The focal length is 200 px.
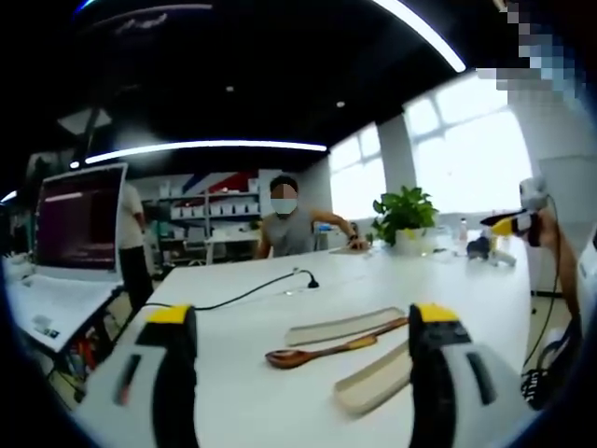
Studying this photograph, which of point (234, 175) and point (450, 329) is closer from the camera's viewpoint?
point (450, 329)

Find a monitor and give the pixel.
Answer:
[78, 222]

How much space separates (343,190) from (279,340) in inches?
155.21

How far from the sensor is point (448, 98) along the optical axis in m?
1.655

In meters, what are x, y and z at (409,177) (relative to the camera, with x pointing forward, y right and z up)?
(2.528, 1.544, 0.649)

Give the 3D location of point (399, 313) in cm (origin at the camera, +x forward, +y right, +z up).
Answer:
(34.8, 20.4, -19.5)

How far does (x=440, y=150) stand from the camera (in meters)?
1.995

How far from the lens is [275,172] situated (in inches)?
208.12

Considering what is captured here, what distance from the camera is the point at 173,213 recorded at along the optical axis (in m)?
4.023

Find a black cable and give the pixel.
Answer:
(312, 281)

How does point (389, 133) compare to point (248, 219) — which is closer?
point (389, 133)

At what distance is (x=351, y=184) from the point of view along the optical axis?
381.3 centimetres

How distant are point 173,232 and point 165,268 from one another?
141.4 centimetres

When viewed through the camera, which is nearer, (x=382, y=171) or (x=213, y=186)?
(x=382, y=171)

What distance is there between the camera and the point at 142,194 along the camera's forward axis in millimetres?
3608

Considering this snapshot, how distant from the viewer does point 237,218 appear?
4.689 metres

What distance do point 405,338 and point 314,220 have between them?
1141 millimetres

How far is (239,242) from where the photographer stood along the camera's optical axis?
10.475 ft

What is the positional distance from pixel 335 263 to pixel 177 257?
4241mm
